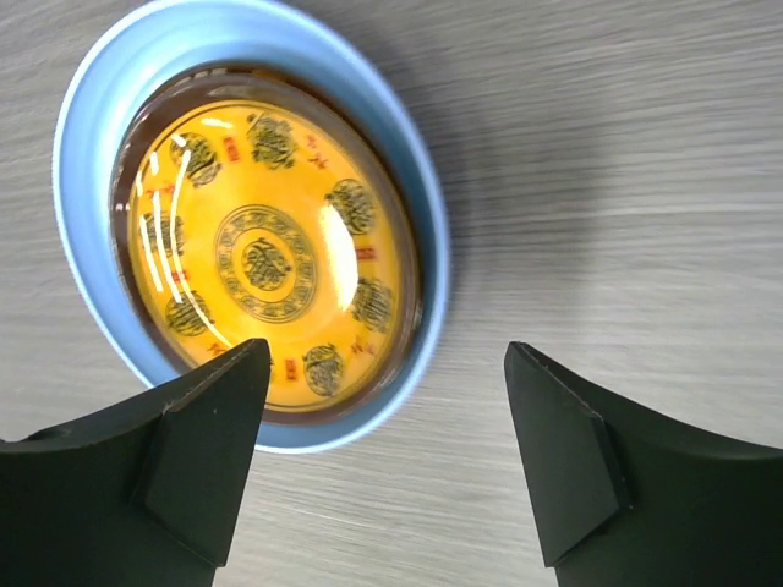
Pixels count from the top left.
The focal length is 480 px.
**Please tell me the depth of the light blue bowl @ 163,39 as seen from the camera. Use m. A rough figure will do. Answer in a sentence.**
The distance between the lens and the light blue bowl @ 163,39 is 0.19m.

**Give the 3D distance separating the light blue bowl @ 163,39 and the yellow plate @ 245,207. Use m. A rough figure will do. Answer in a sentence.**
The real-world distance between the light blue bowl @ 163,39 and the yellow plate @ 245,207 is approximately 0.07m.

